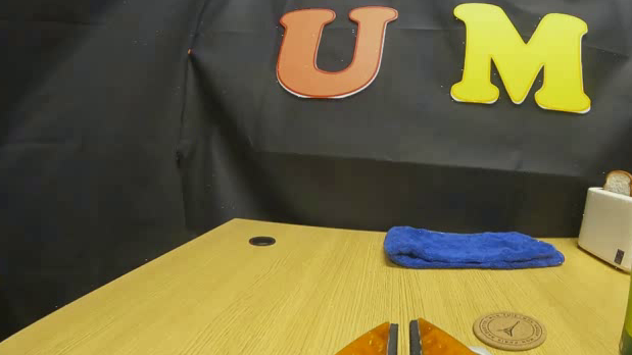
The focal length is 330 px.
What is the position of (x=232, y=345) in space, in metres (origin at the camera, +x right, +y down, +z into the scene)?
(-0.097, 0.190, 0.289)

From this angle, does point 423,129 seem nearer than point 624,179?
No

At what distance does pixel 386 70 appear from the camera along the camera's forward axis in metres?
0.69

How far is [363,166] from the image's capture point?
694 millimetres

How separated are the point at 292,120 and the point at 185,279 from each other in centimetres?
46.5

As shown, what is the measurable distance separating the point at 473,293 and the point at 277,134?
0.57m

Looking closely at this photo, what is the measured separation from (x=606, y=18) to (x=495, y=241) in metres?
0.69

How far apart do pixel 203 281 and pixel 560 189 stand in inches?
27.63

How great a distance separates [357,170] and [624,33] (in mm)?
780

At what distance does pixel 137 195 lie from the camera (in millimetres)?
734

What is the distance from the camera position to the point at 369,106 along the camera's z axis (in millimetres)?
694

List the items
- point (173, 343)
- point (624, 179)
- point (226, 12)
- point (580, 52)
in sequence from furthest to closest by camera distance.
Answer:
1. point (226, 12)
2. point (580, 52)
3. point (624, 179)
4. point (173, 343)

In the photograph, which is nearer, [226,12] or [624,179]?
[624,179]

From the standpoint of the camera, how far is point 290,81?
759mm

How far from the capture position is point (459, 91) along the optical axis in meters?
0.63

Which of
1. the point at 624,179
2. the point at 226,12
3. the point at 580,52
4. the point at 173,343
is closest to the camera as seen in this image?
the point at 173,343

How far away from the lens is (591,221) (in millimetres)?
461

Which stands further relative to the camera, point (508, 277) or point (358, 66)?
point (358, 66)

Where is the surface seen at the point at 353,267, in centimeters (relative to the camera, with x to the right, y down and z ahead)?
(5.6, 16.3, 49.9)

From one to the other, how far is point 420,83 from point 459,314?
0.54 m

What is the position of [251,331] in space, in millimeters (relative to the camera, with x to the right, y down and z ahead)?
(-80, 185, 317)

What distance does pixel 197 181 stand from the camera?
32.80 inches

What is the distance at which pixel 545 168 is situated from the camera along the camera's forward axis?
21.89 inches
